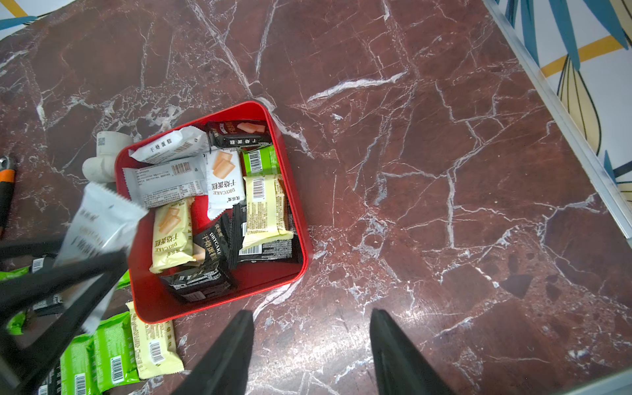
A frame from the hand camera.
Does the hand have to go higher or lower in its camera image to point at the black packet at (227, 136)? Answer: Up
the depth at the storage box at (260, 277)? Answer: 0.269 metres
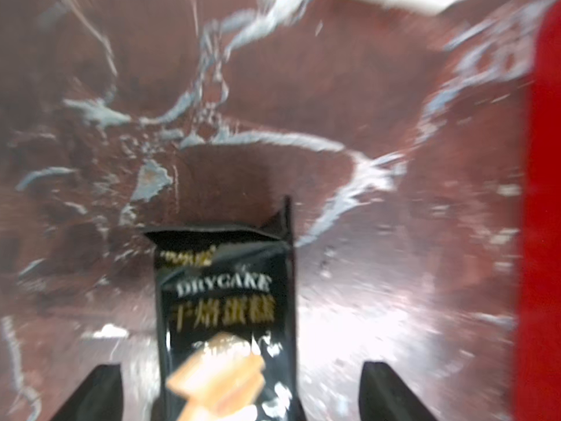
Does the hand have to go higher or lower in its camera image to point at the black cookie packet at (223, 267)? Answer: Up
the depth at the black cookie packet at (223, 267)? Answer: 0.111 metres
